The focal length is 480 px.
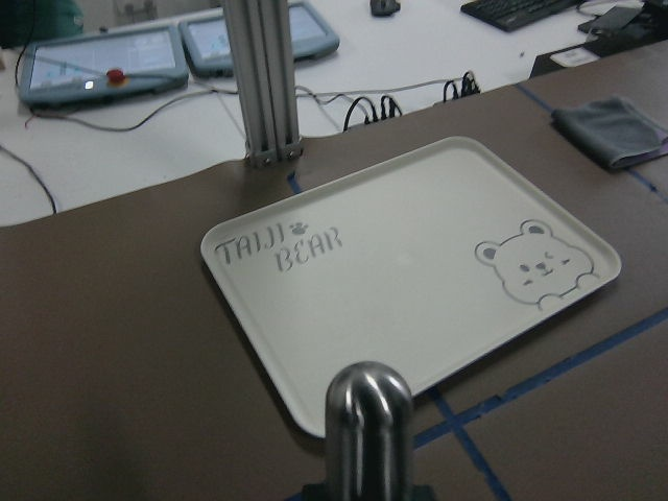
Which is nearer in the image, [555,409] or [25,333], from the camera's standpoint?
[555,409]

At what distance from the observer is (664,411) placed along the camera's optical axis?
412 millimetres

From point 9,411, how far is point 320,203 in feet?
1.18

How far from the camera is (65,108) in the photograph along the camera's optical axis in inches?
34.70

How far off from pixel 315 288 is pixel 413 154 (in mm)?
237

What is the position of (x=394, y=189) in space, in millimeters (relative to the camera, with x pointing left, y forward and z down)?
(-72, 583, -76)

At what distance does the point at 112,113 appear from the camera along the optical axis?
0.87 meters

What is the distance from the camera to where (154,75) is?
911 mm

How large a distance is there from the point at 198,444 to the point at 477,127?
52.5cm

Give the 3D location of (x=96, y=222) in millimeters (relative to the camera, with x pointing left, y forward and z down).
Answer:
(267, 545, -33)

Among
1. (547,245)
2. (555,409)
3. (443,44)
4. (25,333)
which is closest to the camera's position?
(555,409)

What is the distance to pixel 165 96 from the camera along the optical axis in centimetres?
90.4

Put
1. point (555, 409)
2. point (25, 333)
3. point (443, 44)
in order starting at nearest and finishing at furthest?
point (555, 409) → point (25, 333) → point (443, 44)

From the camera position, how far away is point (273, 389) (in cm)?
42.1

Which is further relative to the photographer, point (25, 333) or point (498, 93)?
point (498, 93)

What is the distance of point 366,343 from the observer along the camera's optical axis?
1.475 ft

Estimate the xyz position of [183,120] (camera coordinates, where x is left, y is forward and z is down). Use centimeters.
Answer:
(26.6, 85.5, -23.3)

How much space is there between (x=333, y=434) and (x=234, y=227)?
0.42 meters

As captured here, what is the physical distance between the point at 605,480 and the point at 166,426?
1.160ft

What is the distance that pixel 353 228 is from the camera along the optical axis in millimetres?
543

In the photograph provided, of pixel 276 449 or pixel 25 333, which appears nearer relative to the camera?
pixel 276 449

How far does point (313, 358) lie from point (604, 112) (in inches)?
21.34

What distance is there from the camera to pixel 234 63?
510 millimetres
